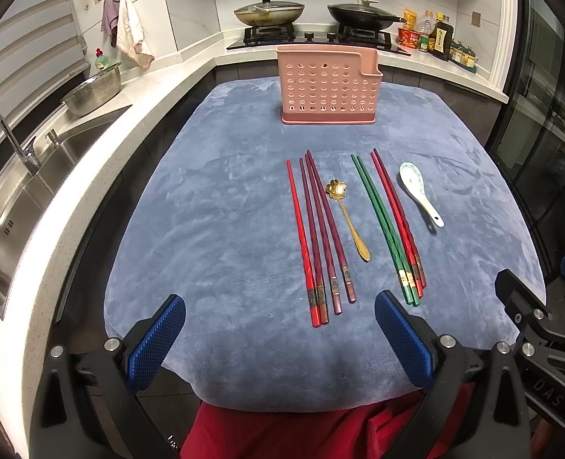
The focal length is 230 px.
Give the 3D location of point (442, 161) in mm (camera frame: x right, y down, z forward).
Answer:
(292, -123, 336)

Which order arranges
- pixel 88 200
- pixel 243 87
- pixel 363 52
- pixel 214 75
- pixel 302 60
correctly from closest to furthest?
pixel 88 200
pixel 302 60
pixel 363 52
pixel 243 87
pixel 214 75

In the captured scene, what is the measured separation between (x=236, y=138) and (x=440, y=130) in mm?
438

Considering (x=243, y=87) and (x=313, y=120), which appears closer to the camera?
(x=313, y=120)

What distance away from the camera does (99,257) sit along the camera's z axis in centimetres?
29.4

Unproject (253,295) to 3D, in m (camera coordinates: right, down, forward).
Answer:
(-0.031, 0.069, 0.236)

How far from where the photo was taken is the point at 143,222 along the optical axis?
0.992 feet

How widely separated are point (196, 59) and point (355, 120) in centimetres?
68.2

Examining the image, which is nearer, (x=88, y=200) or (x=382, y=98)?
(x=88, y=200)

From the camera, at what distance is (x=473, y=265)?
22.5cm

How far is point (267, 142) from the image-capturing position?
1.239ft

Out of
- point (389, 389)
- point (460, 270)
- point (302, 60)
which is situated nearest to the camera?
point (389, 389)

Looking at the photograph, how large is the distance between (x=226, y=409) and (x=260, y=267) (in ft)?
0.563

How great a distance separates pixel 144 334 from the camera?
73mm

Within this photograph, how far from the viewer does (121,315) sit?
227mm

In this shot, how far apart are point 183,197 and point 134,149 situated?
0.182m

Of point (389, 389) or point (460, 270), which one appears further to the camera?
point (460, 270)

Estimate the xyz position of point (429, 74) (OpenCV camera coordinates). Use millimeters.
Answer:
(576, -596, 610)

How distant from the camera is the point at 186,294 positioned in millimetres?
240

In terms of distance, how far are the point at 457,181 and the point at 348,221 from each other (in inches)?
9.00

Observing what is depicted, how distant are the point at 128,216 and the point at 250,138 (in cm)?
27.4

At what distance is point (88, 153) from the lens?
1.078ft

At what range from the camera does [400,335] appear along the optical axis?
81 mm
